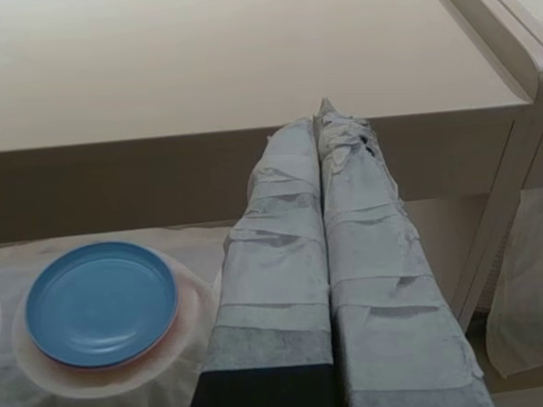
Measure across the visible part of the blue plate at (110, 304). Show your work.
Actual size ≈ 19.1 cm
Endpoints: (27, 304), (176, 304)
Size in the image = 176 − 27 = 149 px
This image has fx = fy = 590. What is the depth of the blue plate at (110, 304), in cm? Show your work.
Distance = focal length × actual size ÷ size in the image = 590 × 19.1 ÷ 149 = 75.6 cm
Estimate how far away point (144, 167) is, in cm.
41.5
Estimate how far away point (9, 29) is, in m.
0.513
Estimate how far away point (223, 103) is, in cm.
43.0
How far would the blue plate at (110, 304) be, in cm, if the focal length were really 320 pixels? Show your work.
Distance = focal length × actual size ÷ size in the image = 320 × 19.1 ÷ 149 = 41.0 cm
